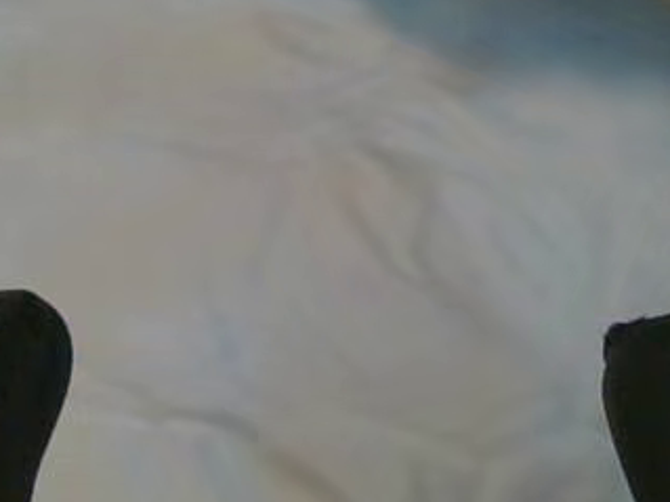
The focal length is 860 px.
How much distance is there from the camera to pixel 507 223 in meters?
0.322

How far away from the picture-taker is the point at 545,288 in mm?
315

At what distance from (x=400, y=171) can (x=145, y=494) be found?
5.92 inches

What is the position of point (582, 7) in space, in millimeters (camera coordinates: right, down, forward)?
(100, -99, 363)

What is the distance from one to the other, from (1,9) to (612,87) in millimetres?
272

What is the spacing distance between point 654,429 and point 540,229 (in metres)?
0.233

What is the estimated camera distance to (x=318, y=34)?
36.8 centimetres

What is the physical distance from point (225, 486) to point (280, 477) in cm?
1.8

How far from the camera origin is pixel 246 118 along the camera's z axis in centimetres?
34.8

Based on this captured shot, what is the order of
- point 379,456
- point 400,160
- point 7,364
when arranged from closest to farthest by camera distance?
point 7,364 → point 379,456 → point 400,160

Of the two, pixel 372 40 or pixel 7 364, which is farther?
pixel 372 40

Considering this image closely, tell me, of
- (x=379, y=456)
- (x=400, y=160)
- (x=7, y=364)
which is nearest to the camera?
(x=7, y=364)

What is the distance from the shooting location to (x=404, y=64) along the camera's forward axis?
1.170 ft

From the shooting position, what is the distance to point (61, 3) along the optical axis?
0.392 meters

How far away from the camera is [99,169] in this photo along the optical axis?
33.9cm

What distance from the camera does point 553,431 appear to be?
0.304 meters

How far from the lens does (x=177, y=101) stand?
1.165 ft

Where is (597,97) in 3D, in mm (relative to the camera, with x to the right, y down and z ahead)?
(101, -59, 345)

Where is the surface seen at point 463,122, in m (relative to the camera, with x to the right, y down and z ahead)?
(0.049, -0.049, 0.341)

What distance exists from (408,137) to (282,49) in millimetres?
70

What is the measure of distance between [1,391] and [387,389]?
22.8 cm

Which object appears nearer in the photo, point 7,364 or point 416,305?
point 7,364

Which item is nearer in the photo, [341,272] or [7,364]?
[7,364]
